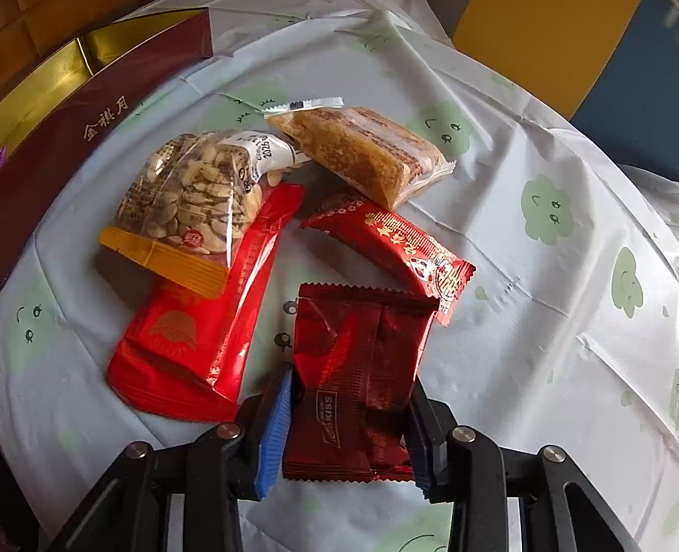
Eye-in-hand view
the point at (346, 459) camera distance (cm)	9.4
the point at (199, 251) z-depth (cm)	10.2
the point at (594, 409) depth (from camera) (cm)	12.1
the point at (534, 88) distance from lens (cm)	56.5
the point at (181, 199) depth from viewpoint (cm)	11.0
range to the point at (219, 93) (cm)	18.8
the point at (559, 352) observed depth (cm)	13.3
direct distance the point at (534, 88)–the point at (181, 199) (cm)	83.9
